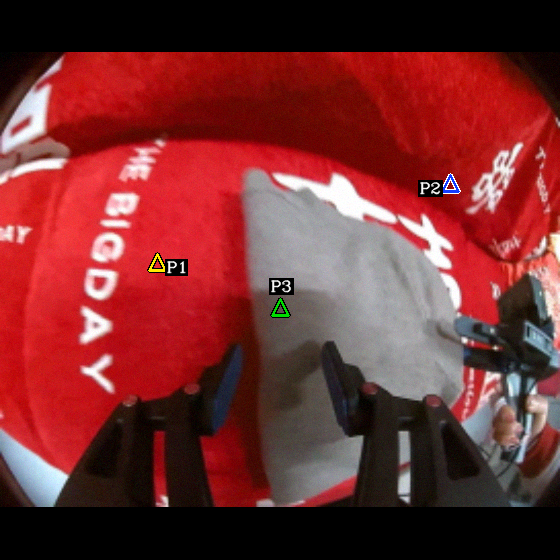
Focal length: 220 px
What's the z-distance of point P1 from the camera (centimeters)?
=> 16.2cm
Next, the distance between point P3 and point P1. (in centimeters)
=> 11.4cm
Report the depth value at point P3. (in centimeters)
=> 13.4cm
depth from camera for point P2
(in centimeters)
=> 25.0cm
